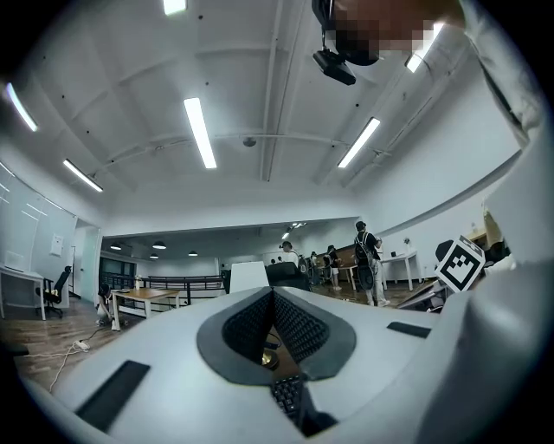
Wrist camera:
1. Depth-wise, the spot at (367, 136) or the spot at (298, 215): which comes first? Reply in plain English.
Comparing the spot at (367, 136) and the spot at (298, 215), the smaller distance from the camera belongs to the spot at (367, 136).
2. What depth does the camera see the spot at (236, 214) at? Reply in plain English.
The z-distance from the camera to the spot at (236, 214) is 3.29 meters.
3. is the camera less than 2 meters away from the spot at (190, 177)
No.
